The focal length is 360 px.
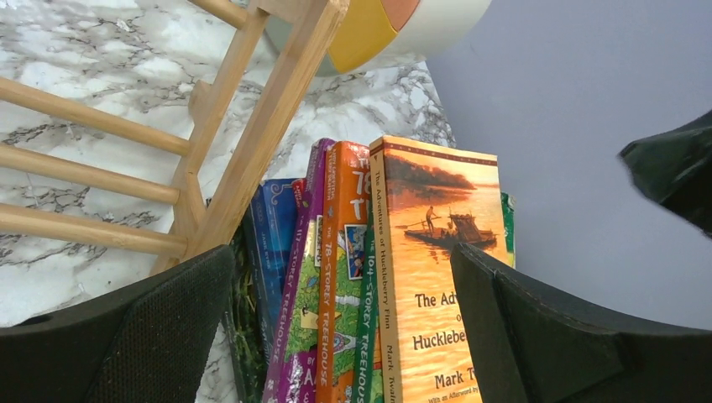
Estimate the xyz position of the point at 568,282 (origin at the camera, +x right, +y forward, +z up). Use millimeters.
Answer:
(411, 709, -150)

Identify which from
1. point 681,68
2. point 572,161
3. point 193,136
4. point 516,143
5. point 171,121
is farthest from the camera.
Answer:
point 516,143

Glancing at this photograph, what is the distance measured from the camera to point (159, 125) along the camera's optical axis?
343 millimetres

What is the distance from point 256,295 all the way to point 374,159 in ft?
0.540

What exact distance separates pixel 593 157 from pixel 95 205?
27.46 inches

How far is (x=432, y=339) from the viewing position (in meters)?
0.222

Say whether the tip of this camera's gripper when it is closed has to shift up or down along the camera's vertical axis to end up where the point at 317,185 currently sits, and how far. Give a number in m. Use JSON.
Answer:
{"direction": "up", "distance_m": 0.034}

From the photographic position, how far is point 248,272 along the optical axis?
34.0 centimetres

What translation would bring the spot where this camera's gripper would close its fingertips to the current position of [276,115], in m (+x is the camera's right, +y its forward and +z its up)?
(-0.037, 0.044, 0.067)

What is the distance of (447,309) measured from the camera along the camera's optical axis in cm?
23.4

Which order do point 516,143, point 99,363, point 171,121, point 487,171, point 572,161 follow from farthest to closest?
point 516,143, point 572,161, point 171,121, point 487,171, point 99,363

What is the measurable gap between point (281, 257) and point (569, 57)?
22.83 inches

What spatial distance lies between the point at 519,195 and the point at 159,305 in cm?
72.3

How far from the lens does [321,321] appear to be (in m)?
0.249

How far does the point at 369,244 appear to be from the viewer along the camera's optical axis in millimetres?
255

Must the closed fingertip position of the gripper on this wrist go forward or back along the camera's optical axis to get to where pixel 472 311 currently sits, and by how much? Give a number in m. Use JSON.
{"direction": "back", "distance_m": 0.026}

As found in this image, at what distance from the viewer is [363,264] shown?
0.838ft

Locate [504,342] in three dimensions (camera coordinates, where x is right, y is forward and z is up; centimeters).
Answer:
(3.9, 9.7, -3.7)

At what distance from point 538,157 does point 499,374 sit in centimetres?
65.4

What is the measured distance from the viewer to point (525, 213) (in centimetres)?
71.8

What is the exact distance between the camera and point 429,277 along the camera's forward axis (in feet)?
0.763

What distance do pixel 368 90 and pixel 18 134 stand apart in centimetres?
41.7

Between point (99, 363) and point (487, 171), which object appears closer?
point (99, 363)

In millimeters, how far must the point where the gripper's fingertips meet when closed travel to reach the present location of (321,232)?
123

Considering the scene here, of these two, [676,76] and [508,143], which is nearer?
[676,76]

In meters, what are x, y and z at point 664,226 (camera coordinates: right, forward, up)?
(0.495, 0.584, -0.033)

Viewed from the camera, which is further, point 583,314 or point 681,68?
point 681,68
